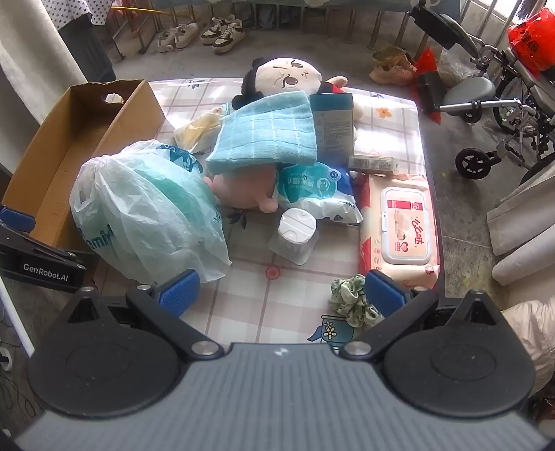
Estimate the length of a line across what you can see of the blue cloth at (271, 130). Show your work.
Real span: about 14.6 cm
Edge pixels: (218, 136), (314, 127)
Span in pixels = sqrt((314 - 218)^2 + (136 - 127)^2) = 96 px
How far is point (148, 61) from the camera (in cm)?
132.3
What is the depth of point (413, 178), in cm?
40.6
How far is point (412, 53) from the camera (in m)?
1.265
